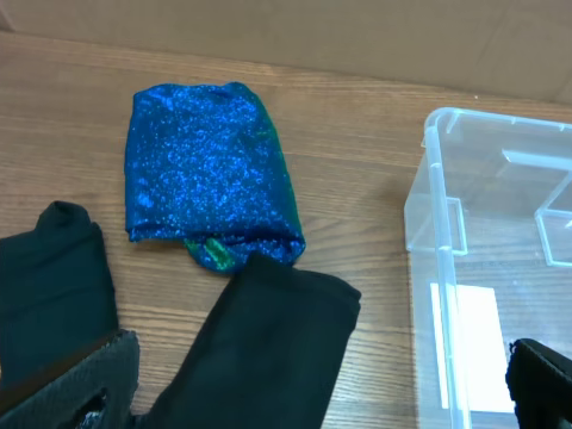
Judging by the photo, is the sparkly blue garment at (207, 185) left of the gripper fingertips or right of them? left
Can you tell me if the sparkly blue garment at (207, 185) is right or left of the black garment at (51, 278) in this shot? right
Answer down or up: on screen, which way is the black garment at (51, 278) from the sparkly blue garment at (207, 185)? down
